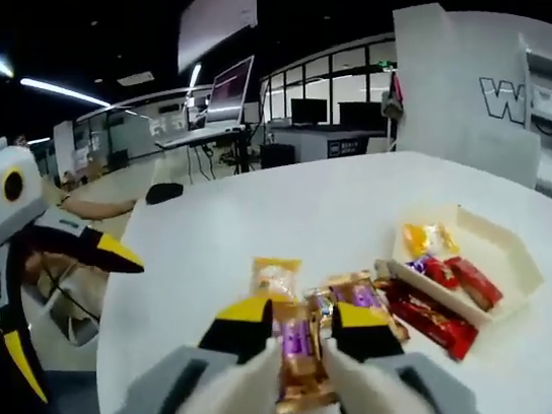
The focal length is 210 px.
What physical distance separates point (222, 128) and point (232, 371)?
69.2cm

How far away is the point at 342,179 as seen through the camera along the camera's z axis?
49.9 cm

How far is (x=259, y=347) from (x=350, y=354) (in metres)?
0.033

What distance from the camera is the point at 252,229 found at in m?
0.306

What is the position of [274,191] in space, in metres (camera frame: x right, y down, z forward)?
(-0.003, -0.033, 0.451)

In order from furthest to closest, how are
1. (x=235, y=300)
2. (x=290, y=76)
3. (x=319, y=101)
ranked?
1. (x=290, y=76)
2. (x=319, y=101)
3. (x=235, y=300)

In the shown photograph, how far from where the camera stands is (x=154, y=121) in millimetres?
5307

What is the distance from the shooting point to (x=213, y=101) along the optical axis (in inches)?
31.52

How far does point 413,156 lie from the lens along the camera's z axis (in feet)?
2.585

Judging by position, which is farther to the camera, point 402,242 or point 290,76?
point 290,76

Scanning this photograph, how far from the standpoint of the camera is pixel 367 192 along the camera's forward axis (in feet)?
1.357

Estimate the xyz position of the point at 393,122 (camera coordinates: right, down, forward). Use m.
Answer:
(1.401, -1.042, 2.159)

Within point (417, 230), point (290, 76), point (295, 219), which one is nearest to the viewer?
point (417, 230)

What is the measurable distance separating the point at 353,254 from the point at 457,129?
241.5 cm

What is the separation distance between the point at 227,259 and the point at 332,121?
432.3 cm

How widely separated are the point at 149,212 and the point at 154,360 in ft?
1.102

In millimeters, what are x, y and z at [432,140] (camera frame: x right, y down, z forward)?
(1725, -751, 1818)

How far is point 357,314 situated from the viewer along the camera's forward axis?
3.55 inches

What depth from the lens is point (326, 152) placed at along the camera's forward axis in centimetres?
205.6

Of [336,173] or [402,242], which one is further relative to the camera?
[336,173]

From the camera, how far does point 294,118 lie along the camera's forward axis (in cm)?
260.9

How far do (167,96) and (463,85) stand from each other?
6927 mm
